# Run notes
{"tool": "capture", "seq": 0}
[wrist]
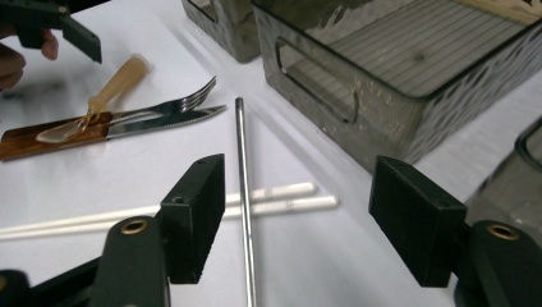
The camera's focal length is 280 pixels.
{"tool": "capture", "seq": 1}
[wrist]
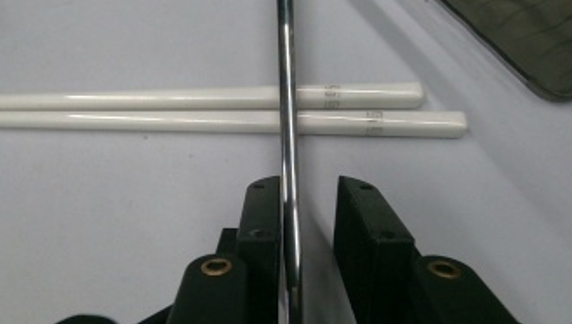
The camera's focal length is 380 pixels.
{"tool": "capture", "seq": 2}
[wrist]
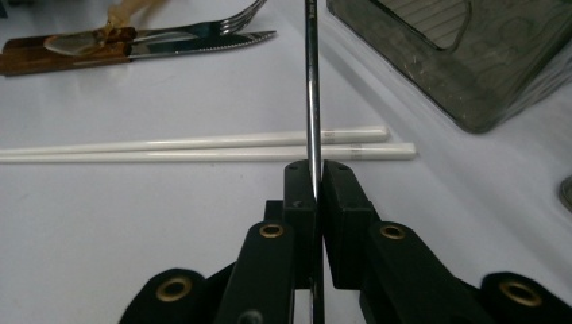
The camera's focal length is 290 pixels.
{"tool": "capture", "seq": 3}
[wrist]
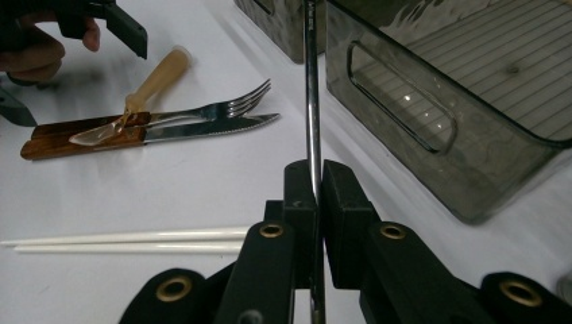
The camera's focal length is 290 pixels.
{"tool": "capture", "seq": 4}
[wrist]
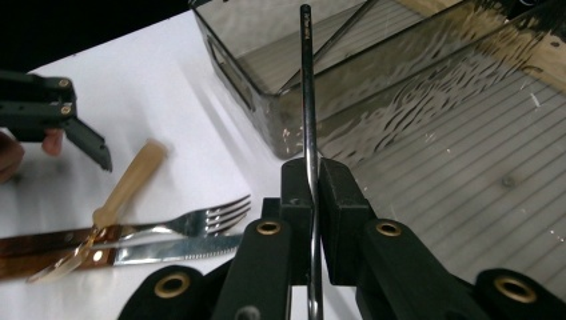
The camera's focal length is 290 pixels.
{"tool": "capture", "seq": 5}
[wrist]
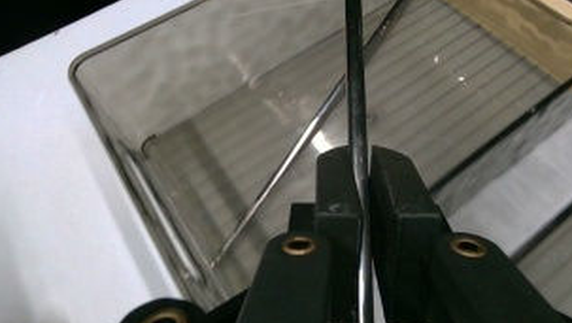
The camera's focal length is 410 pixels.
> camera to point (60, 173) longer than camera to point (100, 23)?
No.
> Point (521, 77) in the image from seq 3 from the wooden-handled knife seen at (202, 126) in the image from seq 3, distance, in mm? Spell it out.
Two hundred forty-nine millimetres.
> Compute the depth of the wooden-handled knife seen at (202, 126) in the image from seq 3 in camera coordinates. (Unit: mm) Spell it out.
Two hundred thirty millimetres.
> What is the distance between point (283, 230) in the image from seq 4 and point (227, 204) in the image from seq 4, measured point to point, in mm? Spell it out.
One hundred sixty-three millimetres.
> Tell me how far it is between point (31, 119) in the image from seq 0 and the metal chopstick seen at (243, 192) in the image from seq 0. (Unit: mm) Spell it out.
Two hundred forty-seven millimetres.
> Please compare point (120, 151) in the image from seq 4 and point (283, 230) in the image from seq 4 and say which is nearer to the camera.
Point (283, 230) in the image from seq 4.
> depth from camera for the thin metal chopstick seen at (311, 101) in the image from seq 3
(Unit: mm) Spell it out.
One hundred millimetres.
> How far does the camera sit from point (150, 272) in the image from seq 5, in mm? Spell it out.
Two hundred twenty-nine millimetres.
